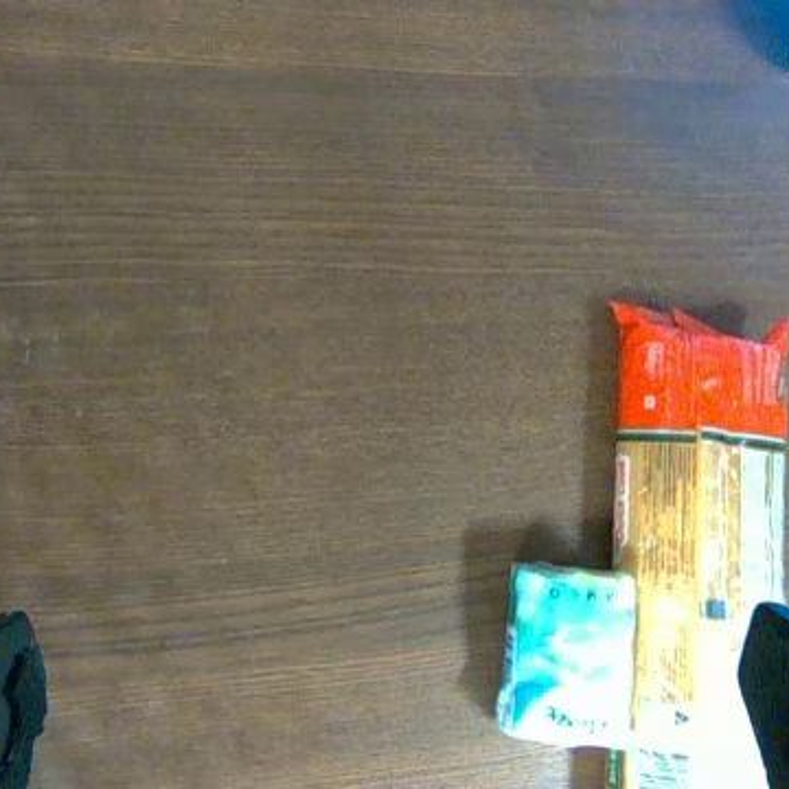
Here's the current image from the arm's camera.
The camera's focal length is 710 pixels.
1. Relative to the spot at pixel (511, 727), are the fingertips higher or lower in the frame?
higher
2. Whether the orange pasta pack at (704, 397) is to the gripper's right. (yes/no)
yes
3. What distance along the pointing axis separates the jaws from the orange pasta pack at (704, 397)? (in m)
approx. 0.228 m
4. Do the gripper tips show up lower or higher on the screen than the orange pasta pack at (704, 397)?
lower
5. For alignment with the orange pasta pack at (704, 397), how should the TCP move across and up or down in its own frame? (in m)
0.144 m right, 0.074 m down
